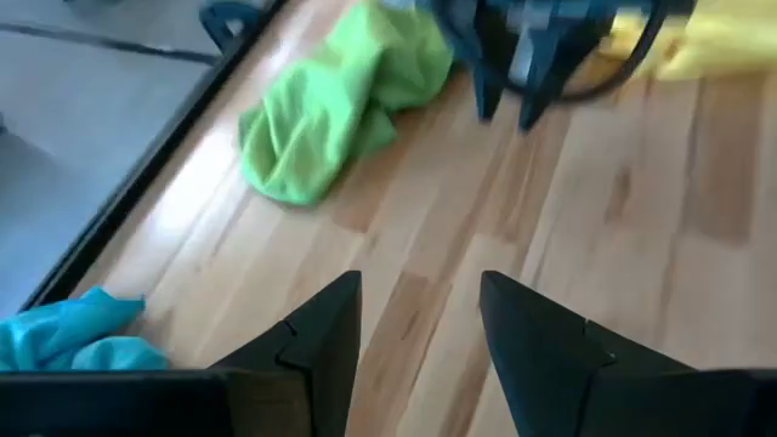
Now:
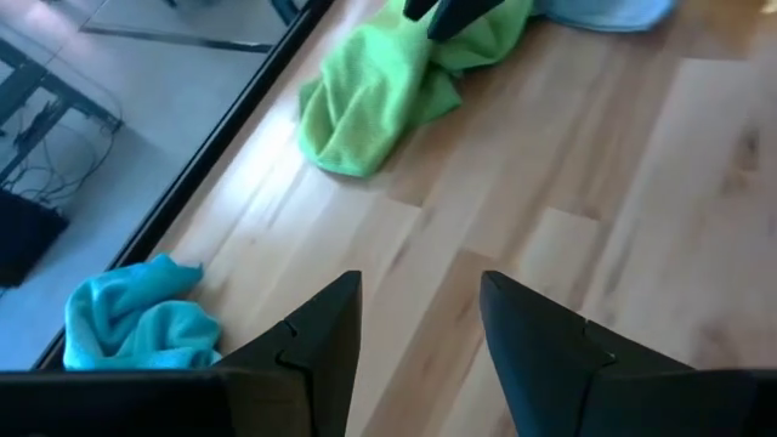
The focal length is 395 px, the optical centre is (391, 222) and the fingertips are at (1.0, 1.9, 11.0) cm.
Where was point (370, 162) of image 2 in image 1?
[315, 190]
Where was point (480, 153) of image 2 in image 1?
[415, 184]
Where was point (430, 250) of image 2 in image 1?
[375, 274]
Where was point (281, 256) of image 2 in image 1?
[229, 284]
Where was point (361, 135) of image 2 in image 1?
[305, 165]
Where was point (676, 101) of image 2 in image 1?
[571, 142]
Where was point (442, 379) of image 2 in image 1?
[392, 392]
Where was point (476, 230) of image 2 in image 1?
[416, 253]
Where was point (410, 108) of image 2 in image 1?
[352, 141]
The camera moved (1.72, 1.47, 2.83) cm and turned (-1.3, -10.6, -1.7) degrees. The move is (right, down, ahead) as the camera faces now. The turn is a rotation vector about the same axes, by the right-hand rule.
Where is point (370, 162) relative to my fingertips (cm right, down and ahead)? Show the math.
Same point in image 1: (315, 190)
Lens distortion: small
With the camera's turn undone = (315, 190) rotated by (1.3, 10.6, 1.7) degrees = (390, 180)
Disparity in x = 390 − 370 = 20 px
Pixels from centre = 390 − 391 = -1 px
Depth = (focal length × move right − pixels from centre × move ahead) / disparity = (395 × 1.72 − (-1) × 2.83) / 20 = (679.4 − (-2.83)) / 20 = 682.23 / 20 = 34.1 cm
Right of the camera = (x − centre x) × depth / focal length = (370 − 391) × 34.1 / 395 = -1.8 cm
Down from the camera = (y − centre y) × depth / focal length = (162 − 222) × 34.1 / 395 = -5.2 cm
Offset = (right, down, depth) − fingertips = (-1.8, -5.2, 34.1) − (1.0, 1.9, 11.0) = (-2.8, -7.1, 23.1) cm
If I closed now, would that point be between the fingertips? no
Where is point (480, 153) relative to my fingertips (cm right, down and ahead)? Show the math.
Same point in image 1: (415, 184)
Lens distortion: small
With the camera's turn undone = (415, 184) rotated by (1.3, 10.6, 1.7) degrees = (492, 176)
Disparity in y = 176 − 153 = 23 px
Pixels from centre = 176 − 222 = -46 px
Depth = (focal length × move down − pixels from centre × move ahead) / disparity = (395 × 1.47 − (-46) × 2.83) / 23 = (580.65 − (-130.18)) / 23 = 710.83 / 23 = 30.9 cm
Right of the camera = (x − centre x) × depth / focal length = (480 − 391) × 30.9 / 395 = 7.0 cm
Down from the camera = (y − centre y) × depth / focal length = (153 − 222) × 30.9 / 395 = -5.4 cm
Offset = (right, down, depth) − fingertips = (7.0, -5.4, 30.9) − (1.0, 1.9, 11.0) = (6.0, -7.3, 19.9) cm
If I closed now, would that point be between the fingertips? no
